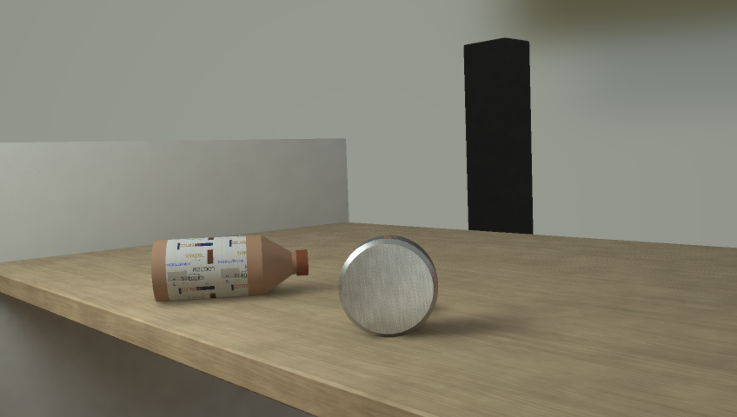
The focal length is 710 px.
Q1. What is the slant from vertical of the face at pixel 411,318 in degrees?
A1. 0°

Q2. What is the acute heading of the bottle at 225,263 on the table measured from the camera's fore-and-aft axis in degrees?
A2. 81°

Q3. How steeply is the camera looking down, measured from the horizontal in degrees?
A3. 4°

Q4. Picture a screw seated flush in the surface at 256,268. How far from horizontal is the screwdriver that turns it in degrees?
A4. 2°

